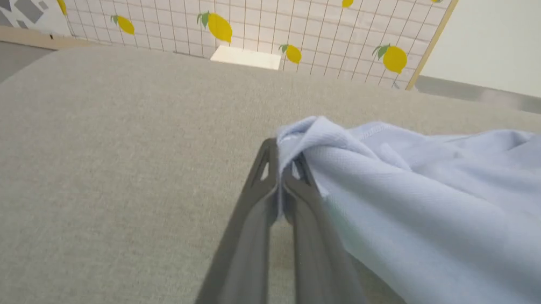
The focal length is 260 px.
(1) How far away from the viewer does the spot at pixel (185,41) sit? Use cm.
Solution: It's 89.5 cm away.
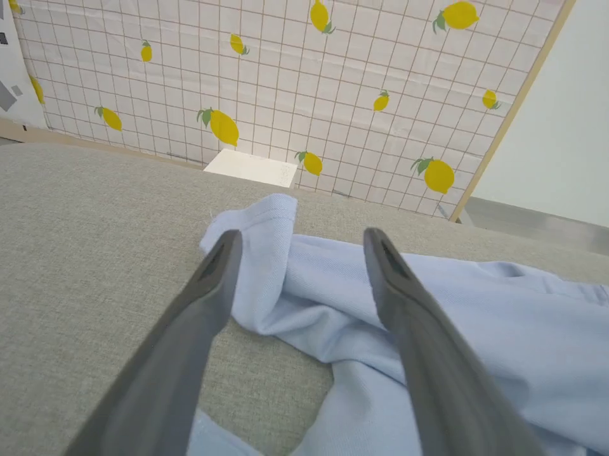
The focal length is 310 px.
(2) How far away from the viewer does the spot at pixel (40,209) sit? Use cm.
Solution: It's 24.7 cm away.
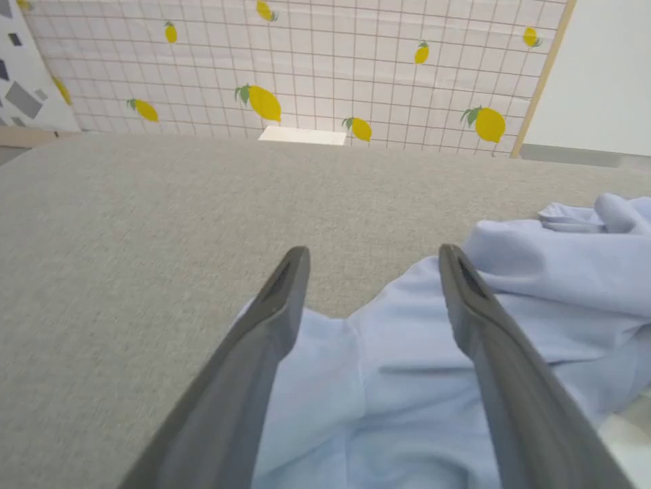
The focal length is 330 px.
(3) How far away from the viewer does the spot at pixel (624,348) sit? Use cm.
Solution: It's 14.6 cm away.
